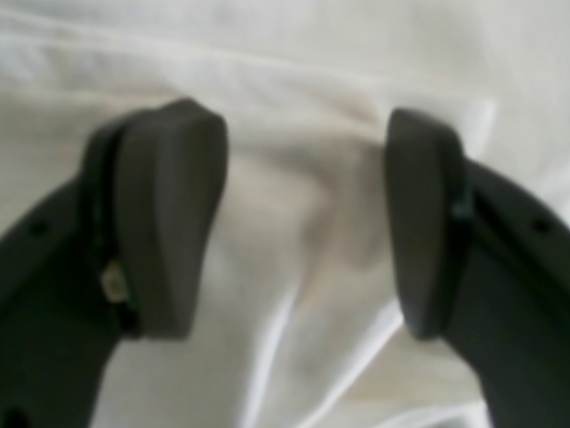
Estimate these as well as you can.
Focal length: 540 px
### Report the depth value at the spot at pixel 459,257. Report lengths in mm. Roughly is fine.
84 mm.

### Let me know the depth of the spot at pixel 465,25. Report lengths in mm. Roughly is fine.
138 mm.

### What's the range from the camera to the spot at pixel 342,16 (mm)? Roughly is fine.
139 mm.

### Find the depth of the spot at pixel 390,16. Report lengths in mm. Roughly is fine.
139 mm.

### If I'm looking through this camera, how far away is the spot at pixel 519,27 (mm)? Roughly is fine.
139 mm.

### Tell me how far into the scene the spot at pixel 456,63 sits, measured from the camera. Report lengths in mm. Roughly is fine.
139 mm.

### Distance of the spot at pixel 359,36 from the lens (mm)? Roughly is fine.
139 mm.

